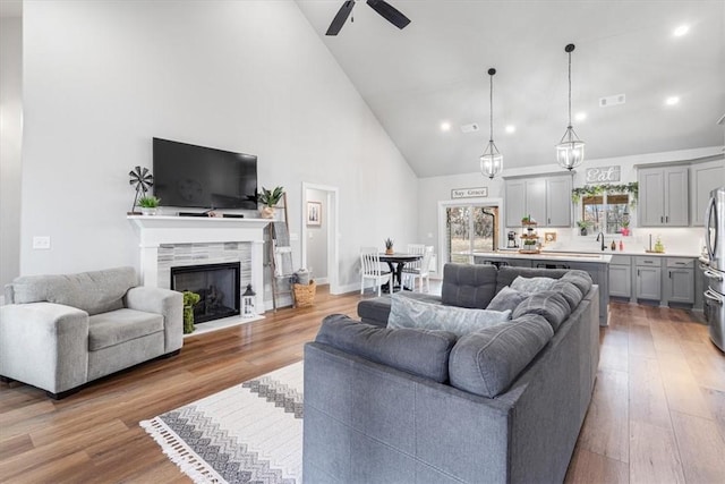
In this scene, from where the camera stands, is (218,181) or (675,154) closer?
(218,181)

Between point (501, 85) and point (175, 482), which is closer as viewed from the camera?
point (175, 482)

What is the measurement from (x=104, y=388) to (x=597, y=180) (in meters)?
8.30

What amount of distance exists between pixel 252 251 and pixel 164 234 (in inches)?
52.5

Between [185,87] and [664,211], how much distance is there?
789cm

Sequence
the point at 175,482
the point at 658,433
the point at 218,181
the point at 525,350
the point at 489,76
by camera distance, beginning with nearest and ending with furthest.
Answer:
the point at 525,350, the point at 175,482, the point at 658,433, the point at 218,181, the point at 489,76

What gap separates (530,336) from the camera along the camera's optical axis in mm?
1425

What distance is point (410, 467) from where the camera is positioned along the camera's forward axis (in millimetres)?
1225

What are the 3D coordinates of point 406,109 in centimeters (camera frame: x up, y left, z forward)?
(277, -91, 734)

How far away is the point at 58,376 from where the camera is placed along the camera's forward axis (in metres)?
2.61

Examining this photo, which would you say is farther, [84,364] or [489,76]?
[489,76]

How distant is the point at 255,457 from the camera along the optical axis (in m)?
2.00

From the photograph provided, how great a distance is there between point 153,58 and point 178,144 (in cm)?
104

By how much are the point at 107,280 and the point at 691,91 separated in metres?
8.12

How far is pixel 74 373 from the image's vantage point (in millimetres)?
2701

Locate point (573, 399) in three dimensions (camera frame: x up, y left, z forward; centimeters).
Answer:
(-86, -116, 193)

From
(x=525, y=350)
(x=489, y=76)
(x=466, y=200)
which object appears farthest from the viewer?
(x=466, y=200)

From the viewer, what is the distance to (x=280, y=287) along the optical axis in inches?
230

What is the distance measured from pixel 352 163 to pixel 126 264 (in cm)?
447

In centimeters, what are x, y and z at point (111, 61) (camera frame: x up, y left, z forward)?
(201, 280, 392)

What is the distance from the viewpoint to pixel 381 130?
8.03 metres

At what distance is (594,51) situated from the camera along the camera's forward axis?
505 cm

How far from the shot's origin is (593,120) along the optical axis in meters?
6.21
